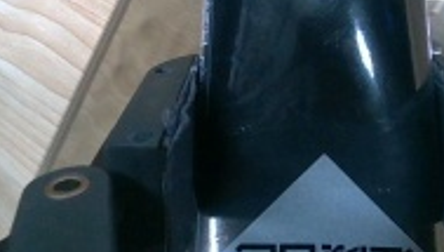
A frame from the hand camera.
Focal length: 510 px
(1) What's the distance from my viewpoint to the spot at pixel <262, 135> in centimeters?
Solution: 8.3 cm
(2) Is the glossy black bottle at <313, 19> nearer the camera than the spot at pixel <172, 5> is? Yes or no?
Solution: yes
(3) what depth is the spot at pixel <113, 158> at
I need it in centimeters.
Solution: 7.3 cm
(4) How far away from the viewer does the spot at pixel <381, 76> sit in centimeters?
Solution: 8.1 cm
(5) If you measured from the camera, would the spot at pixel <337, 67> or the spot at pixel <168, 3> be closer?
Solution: the spot at pixel <337, 67>
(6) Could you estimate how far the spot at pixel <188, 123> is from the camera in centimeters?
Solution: 8.5 cm
